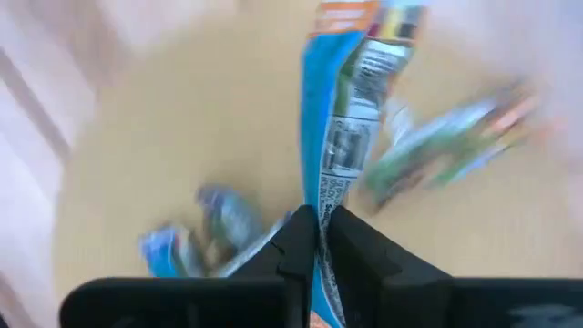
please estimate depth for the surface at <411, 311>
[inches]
It's 1.9 in away.
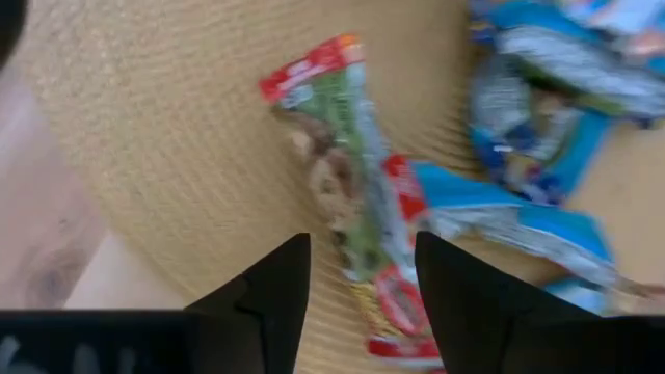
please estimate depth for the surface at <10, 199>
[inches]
It's 4.5 in away.
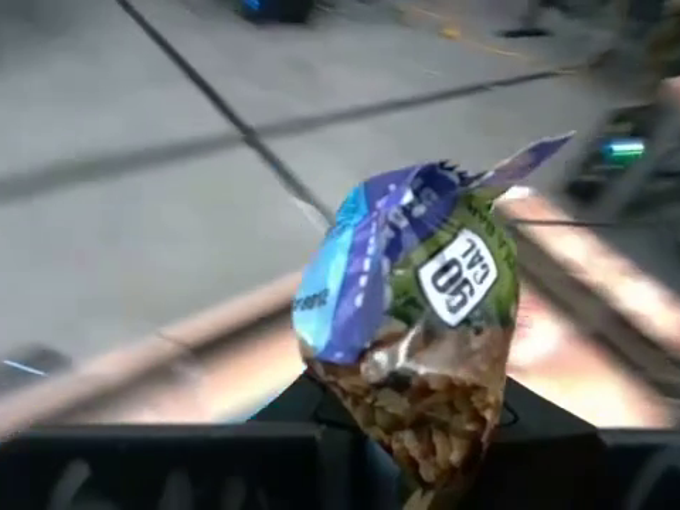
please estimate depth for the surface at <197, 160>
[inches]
It's 77.2 in away.
